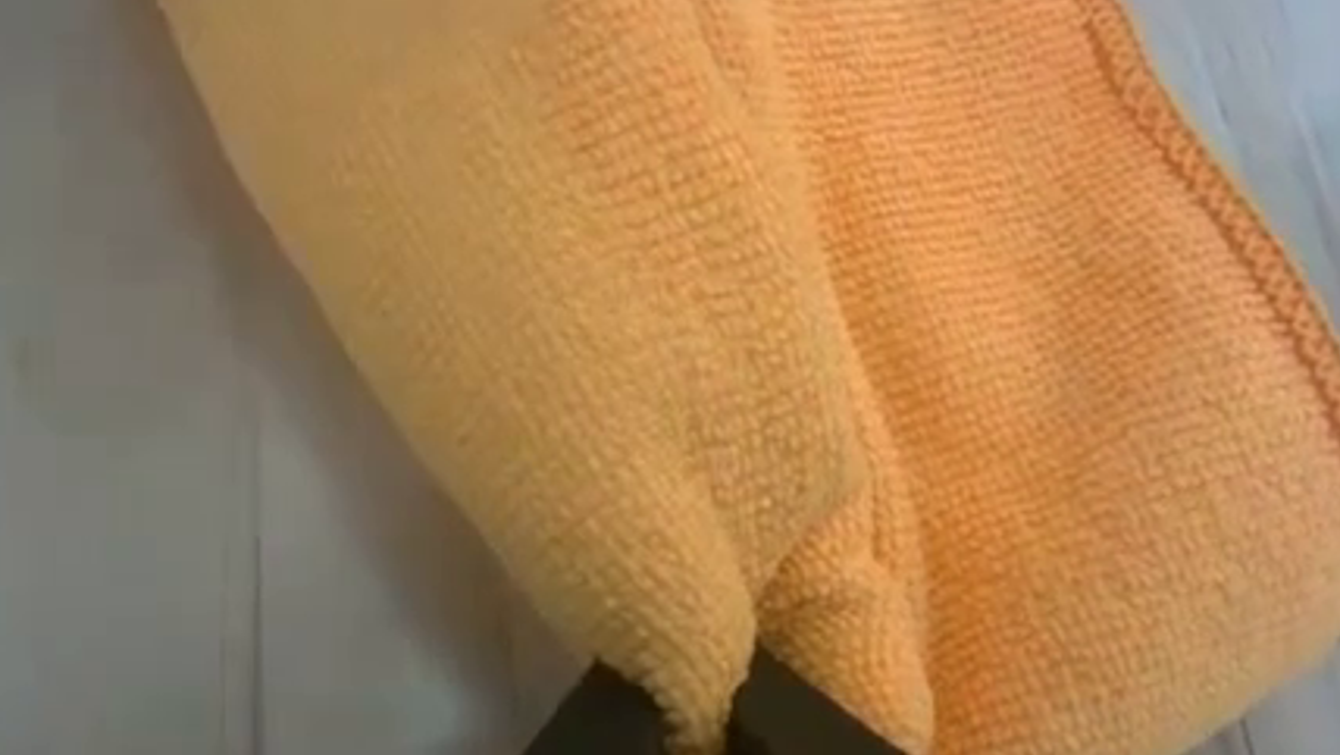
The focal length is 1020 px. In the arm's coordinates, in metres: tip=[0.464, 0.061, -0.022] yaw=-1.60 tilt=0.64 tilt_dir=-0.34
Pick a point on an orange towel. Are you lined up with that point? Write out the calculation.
Orange towel: at (762, 574)
Spot straight below the gripper: (659, 675)
Offset right in the picture ≈ 0.006 m
Offset up in the picture ≈ 0.008 m
Picture right, in the arm's axes = (cos(yaw), sin(yaw)) = (cos(-1.60), sin(-1.60)) = (-0.029, -1.000)
Picture up, in the arm's axes = (-sin(yaw), cos(yaw)) = (1.000, -0.029)
Move = offset right × picture right + offset up × picture up = 0.006 × (-0.029, -1.000) + 0.008 × (1.000, -0.029) = (0.008, -0.006) m
Goal = tip + move = (0.464, 0.061) + (0.008, -0.006) = (0.472, 0.055) m
Length of the move = √(0.008² + (-0.006)²) = 0.010 m
Lined up (within 0.02 m)? 0.010 < 0.02, so yes
